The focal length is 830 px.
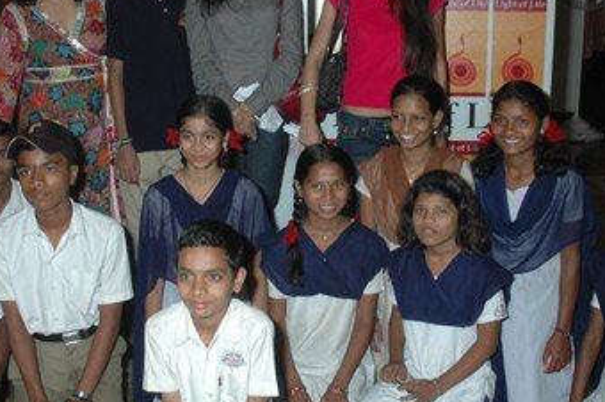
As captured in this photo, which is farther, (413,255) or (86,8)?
(86,8)

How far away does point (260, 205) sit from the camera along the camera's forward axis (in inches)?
102

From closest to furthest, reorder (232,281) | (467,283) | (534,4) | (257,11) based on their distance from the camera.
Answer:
(232,281) < (467,283) < (257,11) < (534,4)

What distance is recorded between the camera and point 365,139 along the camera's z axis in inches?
117

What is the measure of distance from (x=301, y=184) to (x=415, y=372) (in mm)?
666

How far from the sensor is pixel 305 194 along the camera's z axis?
2503mm

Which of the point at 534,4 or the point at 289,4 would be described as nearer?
the point at 289,4

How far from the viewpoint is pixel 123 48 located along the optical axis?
9.59 feet

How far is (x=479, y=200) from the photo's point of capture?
2633 mm

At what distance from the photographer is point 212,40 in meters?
2.91

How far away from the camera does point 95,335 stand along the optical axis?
242 cm

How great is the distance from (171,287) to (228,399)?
0.64 m

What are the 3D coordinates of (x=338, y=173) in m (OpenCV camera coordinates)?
(0.11, -0.08, 2.46)

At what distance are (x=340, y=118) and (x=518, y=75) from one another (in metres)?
1.19

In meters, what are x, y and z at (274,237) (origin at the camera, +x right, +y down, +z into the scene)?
(-0.09, 0.11, 2.59)

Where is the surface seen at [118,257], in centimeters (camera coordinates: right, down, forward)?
(-54, 16, 241)

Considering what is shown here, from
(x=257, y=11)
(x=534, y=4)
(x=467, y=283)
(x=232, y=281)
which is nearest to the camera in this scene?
(x=232, y=281)

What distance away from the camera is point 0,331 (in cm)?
236

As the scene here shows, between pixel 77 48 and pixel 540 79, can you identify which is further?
pixel 540 79

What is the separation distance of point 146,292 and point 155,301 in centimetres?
4

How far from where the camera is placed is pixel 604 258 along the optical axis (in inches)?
96.5

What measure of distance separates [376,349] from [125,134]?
118 centimetres

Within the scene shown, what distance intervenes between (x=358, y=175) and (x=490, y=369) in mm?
761
